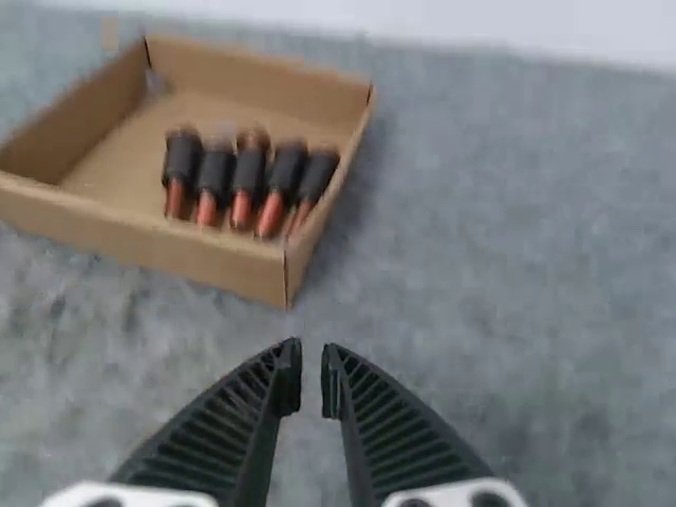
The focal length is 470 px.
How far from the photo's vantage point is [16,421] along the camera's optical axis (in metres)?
0.184

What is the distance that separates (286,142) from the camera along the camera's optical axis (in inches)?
11.09

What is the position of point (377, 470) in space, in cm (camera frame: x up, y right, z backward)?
(-3.7, 0.5, -8.2)

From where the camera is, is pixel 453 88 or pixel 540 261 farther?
pixel 453 88

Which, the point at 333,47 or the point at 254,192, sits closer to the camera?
the point at 254,192

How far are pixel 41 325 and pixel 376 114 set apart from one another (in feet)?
0.803

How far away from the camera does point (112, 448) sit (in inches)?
7.07

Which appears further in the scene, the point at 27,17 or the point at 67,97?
the point at 27,17

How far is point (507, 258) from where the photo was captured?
10.14 inches

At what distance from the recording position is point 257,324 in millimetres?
216

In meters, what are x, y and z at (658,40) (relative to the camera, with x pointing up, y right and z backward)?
(0.187, 0.272, -0.415)

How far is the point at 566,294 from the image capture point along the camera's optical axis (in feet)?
0.798

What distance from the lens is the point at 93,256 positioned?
0.786 ft

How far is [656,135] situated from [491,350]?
0.242 metres

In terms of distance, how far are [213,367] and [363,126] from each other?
0.513 ft

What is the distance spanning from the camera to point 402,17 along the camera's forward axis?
42.2 cm

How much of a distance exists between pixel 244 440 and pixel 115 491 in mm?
24
